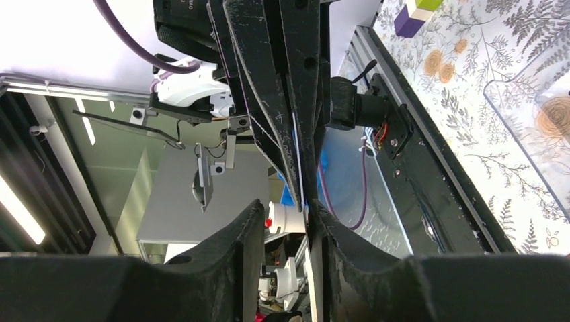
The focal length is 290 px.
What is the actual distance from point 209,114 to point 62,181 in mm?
3201

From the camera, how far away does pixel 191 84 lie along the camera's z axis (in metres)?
0.41

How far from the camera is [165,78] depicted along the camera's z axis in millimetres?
445

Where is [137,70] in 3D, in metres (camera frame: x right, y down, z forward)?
(-0.416, -0.261, 0.799)

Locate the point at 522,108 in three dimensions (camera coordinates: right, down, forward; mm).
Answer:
(250, -60, 306)

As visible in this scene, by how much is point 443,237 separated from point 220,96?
418 mm

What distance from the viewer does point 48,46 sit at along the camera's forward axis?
28.79 inches

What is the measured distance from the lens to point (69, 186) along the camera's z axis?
301.2 centimetres

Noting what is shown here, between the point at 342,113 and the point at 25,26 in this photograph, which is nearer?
the point at 342,113

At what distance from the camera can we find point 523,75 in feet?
1.01

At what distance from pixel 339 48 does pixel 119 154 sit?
10.228ft

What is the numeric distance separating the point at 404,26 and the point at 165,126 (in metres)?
0.78

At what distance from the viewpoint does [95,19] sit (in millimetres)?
682

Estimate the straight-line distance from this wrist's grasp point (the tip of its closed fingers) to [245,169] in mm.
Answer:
2500

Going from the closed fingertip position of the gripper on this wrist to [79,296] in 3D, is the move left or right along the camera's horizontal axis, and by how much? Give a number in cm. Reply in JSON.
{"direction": "left", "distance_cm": 2.2}

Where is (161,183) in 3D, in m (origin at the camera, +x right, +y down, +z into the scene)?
(-1.077, 0.163, 2.475)

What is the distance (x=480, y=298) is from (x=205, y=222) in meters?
2.50

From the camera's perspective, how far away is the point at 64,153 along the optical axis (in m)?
2.76

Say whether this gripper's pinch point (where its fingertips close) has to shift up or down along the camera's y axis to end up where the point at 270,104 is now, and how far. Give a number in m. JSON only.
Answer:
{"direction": "up", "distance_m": 0.053}

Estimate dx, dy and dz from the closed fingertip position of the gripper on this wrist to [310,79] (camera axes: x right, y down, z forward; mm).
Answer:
(14, -67, 18)

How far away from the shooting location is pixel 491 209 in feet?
1.10

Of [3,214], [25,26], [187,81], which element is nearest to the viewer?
[187,81]

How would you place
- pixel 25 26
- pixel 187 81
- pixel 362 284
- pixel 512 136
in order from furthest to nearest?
1. pixel 25 26
2. pixel 187 81
3. pixel 512 136
4. pixel 362 284

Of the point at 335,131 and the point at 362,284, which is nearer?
the point at 362,284

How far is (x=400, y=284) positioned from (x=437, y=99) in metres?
0.47

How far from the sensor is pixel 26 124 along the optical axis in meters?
2.42

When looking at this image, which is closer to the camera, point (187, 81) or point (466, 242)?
point (466, 242)
